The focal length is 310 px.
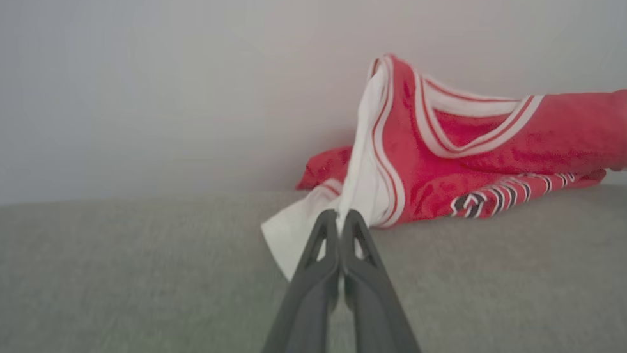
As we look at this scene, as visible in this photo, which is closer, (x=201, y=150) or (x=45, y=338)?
(x=45, y=338)

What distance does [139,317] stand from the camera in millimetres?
177

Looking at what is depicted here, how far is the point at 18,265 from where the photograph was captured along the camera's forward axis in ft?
0.658

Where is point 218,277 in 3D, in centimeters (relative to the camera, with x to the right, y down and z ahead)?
(-5.7, 6.1, 19.6)

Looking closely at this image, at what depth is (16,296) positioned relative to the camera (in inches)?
7.25

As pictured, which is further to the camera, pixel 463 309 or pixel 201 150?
pixel 201 150

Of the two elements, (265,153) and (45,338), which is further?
(265,153)

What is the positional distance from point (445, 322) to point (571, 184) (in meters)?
0.225

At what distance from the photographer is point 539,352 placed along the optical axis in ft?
0.522

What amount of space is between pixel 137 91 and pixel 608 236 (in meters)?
0.444

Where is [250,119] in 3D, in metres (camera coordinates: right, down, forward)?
(-0.066, -0.060, 0.340)

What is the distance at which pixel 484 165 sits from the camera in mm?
266

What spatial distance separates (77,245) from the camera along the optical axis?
0.214 meters

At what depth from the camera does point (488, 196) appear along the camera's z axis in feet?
0.829

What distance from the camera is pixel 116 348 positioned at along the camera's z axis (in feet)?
0.539

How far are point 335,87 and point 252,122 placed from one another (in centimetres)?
9.5

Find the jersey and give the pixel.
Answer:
(494, 135)

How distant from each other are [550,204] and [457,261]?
0.440ft
